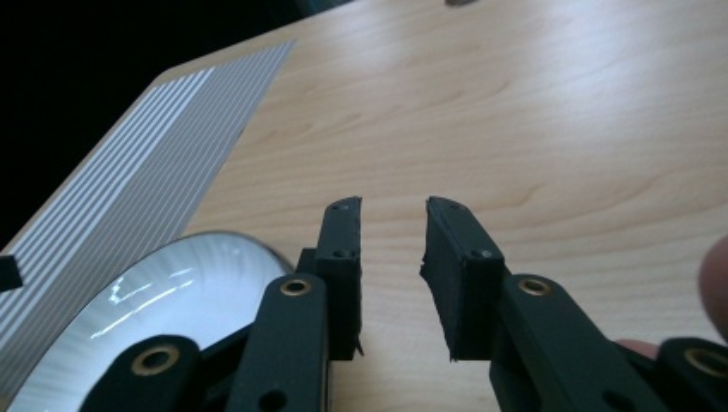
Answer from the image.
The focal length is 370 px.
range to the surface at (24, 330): 0.330 m
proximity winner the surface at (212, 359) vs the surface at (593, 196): the surface at (212, 359)
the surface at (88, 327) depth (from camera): 0.208 m
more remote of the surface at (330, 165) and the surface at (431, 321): the surface at (330, 165)
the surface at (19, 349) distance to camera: 0.314 m
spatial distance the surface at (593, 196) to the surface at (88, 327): 0.279 m
